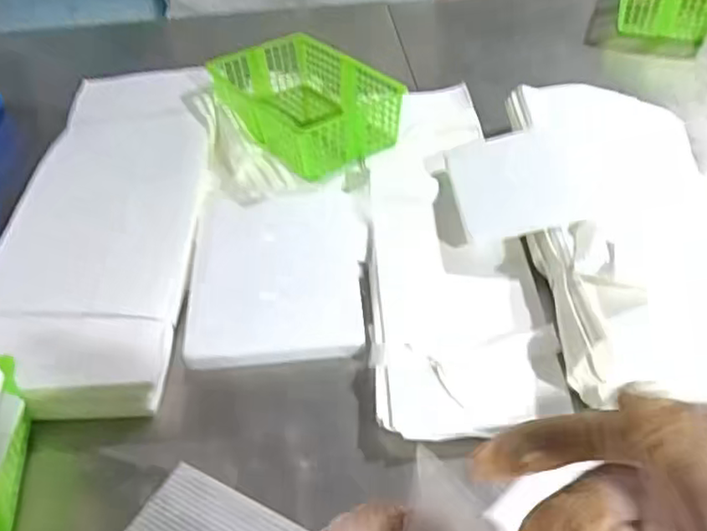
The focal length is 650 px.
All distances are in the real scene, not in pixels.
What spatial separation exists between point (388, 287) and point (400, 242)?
0.094 metres

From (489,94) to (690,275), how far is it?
0.618 m

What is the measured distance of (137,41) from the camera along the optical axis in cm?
228.7

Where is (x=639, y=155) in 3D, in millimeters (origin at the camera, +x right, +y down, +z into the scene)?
(474, -183, 1076)

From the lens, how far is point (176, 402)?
2.660 feet

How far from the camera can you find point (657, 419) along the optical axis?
0.229 meters

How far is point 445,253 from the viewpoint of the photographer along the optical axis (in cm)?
92.5

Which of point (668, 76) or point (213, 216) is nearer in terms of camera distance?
point (213, 216)

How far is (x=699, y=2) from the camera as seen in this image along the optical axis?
1341mm

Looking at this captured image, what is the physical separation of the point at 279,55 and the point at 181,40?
1.186 meters

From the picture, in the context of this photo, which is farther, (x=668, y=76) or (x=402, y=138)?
(x=668, y=76)

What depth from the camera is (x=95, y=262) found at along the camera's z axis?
0.930 metres

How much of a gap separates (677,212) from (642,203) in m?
0.052

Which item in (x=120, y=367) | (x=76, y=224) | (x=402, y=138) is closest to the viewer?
(x=120, y=367)

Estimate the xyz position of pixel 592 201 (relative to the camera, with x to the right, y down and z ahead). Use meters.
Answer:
(0.380, -0.102, 1.030)

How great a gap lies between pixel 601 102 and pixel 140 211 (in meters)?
0.798

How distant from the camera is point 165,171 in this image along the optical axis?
107.1 cm

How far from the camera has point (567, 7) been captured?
156.9cm

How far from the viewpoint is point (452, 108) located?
3.889ft

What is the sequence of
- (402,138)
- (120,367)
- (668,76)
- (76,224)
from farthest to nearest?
(668,76) → (402,138) → (76,224) → (120,367)

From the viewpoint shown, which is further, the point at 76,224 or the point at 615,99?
the point at 615,99

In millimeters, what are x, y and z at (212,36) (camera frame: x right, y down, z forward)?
(-500, -811, 2292)

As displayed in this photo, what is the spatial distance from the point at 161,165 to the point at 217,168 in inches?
3.58
